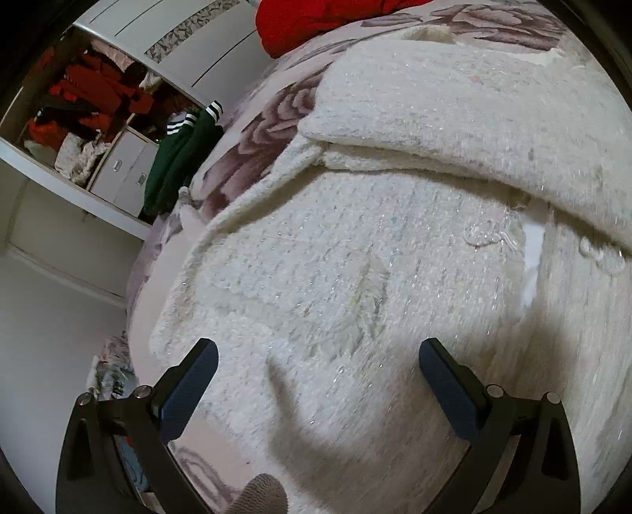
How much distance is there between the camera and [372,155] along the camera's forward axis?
0.159 metres

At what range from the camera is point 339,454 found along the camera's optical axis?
9.7 centimetres

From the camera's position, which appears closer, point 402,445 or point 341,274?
point 402,445

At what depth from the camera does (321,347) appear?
0.422ft

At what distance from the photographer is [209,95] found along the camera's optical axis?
102.4cm

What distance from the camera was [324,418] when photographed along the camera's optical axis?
0.111 meters

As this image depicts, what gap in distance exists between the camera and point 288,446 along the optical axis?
0.371ft

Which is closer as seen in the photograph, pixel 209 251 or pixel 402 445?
pixel 402 445

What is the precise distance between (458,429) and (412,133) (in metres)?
0.156

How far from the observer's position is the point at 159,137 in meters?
1.086

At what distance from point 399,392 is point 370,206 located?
0.112 meters

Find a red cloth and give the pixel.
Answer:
[316,19]

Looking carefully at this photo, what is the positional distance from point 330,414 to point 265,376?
51 mm

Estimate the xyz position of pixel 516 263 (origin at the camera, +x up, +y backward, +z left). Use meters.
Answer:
(0.002, -0.091, -0.098)

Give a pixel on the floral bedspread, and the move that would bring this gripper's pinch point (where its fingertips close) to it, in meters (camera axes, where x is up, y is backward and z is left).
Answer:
(252, 134), offset (0.279, -0.252, 0.122)

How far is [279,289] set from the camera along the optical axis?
0.522 feet

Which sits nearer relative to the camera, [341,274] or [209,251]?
[341,274]

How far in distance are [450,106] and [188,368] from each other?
0.659 ft

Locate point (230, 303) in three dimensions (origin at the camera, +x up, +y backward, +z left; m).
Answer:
(-0.027, -0.175, 0.068)

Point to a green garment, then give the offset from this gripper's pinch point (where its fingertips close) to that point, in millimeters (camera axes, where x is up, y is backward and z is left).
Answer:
(177, 157), offset (325, -381, 375)
